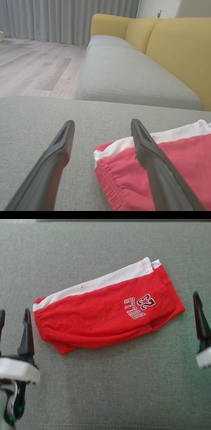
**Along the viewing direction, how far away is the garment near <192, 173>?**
19.3 centimeters

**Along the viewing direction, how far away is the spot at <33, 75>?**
148.7 centimeters

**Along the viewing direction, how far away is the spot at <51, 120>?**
30.8 centimeters

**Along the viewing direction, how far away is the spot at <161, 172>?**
6.4 centimeters

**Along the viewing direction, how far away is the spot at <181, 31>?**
94.8 centimeters

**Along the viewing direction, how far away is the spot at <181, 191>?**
5.4 centimeters

